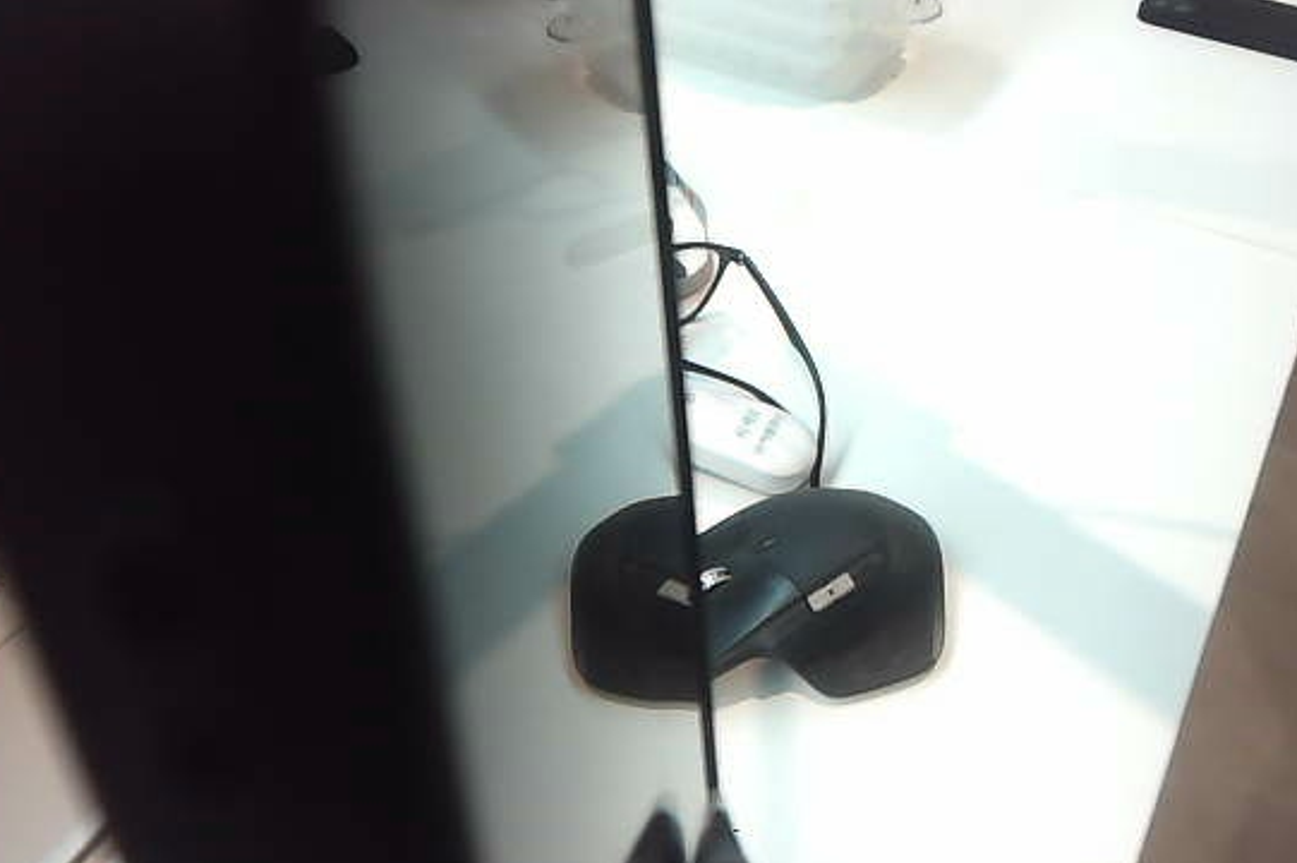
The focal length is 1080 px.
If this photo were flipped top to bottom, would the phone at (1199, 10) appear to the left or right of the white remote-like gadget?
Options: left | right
right
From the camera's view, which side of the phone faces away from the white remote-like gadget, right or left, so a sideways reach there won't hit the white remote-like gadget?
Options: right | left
right
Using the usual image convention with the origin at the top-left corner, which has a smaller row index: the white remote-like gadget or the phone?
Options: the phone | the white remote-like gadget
the phone
